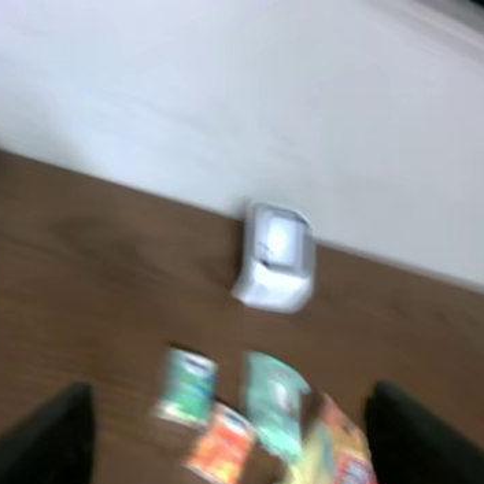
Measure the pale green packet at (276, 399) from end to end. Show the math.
Actual size ≈ 11.6 cm
Opposite edges: (274, 453), (278, 360)
Size in the image = √((278 - 274)² + (453 - 360)²) = 93 px
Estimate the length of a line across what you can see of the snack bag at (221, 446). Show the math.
Actual size ≈ 5.2 cm
Opposite edges: (202, 436), (245, 458)
Size in the image = √((245 - 202)² + (458 - 436)²) = 48 px
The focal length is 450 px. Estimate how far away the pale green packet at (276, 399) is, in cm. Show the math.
Distance = focal length × actual size / size in the image = 450 × 11.6 / 93 = 56.1 cm
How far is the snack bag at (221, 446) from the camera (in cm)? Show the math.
Distance = focal length × actual size / size in the image = 450 × 5.2 / 48 = 48.8 cm
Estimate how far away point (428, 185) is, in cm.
63.2
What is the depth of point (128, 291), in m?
0.559
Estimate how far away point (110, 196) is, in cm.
62.7
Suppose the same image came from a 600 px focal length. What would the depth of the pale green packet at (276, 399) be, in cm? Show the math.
Distance = focal length × actual size / size in the image = 600 × 11.6 / 93 = 74.8 cm
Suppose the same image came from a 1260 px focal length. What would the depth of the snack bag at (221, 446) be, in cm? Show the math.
Distance = focal length × actual size / size in the image = 1260 × 5.2 / 48 = 136.5 cm
